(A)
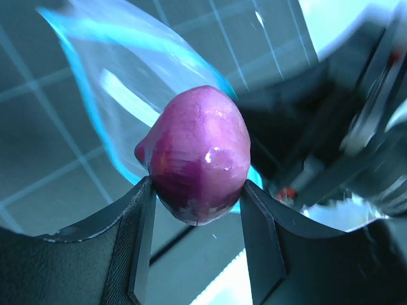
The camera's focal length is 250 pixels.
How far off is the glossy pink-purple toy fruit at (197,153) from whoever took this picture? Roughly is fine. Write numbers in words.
Eleven centimetres
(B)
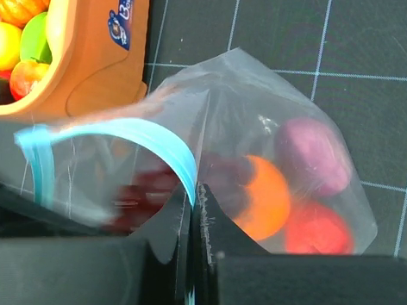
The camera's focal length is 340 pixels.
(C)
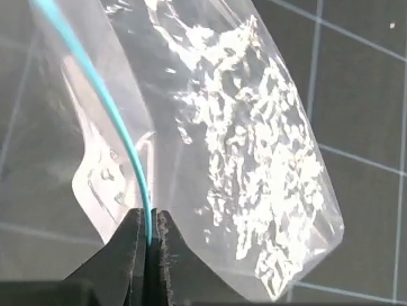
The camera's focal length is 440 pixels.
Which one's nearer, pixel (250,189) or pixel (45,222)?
Pixel (45,222)
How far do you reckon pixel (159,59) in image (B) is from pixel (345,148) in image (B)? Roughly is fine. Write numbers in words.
Twenty-six centimetres
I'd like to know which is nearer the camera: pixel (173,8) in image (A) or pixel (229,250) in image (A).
Pixel (229,250) in image (A)
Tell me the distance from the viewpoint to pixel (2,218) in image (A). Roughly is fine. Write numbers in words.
Twenty-nine centimetres
